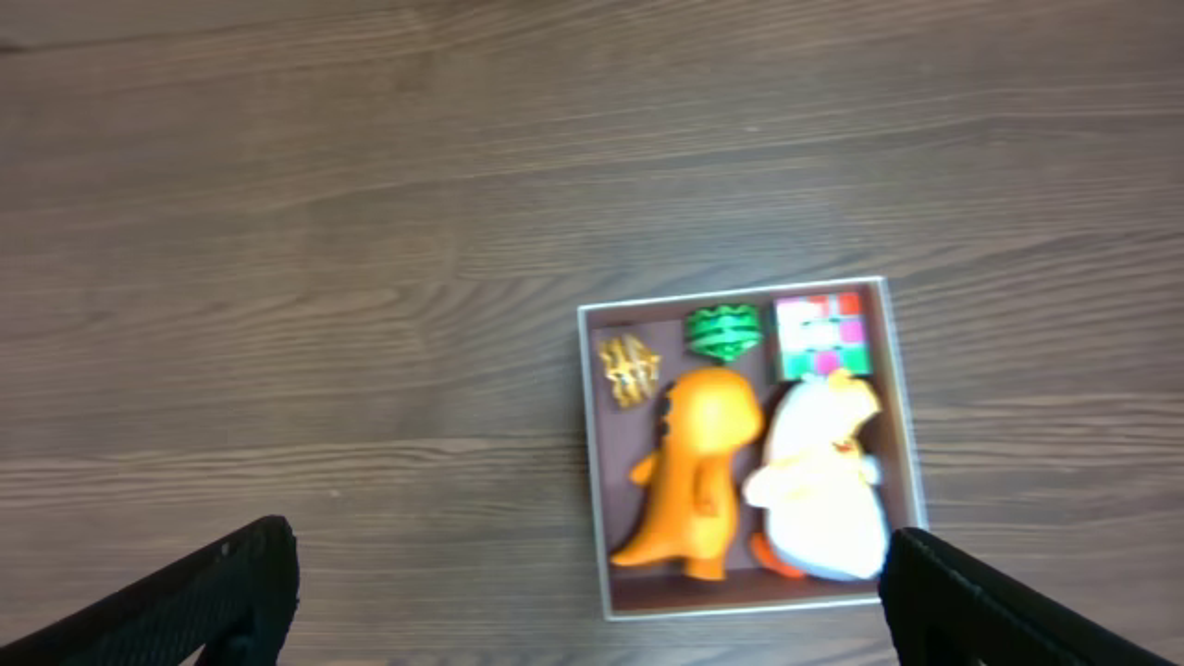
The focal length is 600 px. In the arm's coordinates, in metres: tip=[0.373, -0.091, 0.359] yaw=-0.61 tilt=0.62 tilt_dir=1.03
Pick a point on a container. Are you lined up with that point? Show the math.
Container: pixel (622, 439)
Going straight down, the gripper lands at: (614, 457)
Gap right in the picture ≈ 0.006 m
Gap up in the picture ≈ 0.014 m
Picture right, in the arm's axes = (cos(yaw), sin(yaw)) = (cos(-0.61), sin(-0.61)) = (0.820, -0.573)
Picture up, in the arm's axes = (-sin(yaw), cos(yaw)) = (0.573, 0.820)
Move = gap right × picture right + gap up × picture up = 0.006 × (0.820, -0.573) + 0.014 × (0.573, 0.820) = (0.013, 0.008) m
Goal = tip + move = (0.373, -0.091) + (0.013, 0.008) = (0.386, -0.083) m
Distance to move = √(0.013² + 0.008²) = 0.015 m
Lined up (within 0.02 m)? 0.015 < 0.02, so yes
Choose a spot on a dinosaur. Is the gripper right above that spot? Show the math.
Dinosaur: pixel (687, 472)
Going straight down, the gripper lands at: (614, 457)
Gap right in the picture ≈ 0.048 m
Gap up in the picture ≈ -0.007 m
Picture right, in the arm's axes = (cos(yaw), sin(yaw)) = (cos(-0.61), sin(-0.61)) = (0.820, -0.573)
Picture up, in the arm's axes = (-sin(yaw), cos(yaw)) = (0.573, 0.820)
Move = gap right × picture right + gap up × picture up = 0.048 × (0.820, -0.573) + (-0.007) × (0.573, 0.820) = (0.035, -0.033) m
Goal = tip + move = (0.373, -0.091) + (0.035, -0.033) = (0.408, -0.124) m
Distance to move = √(0.035² + (-0.033)²) = 0.048 m
Lined up (within 0.02 m)? 0.048 ≥ 0.02, so no
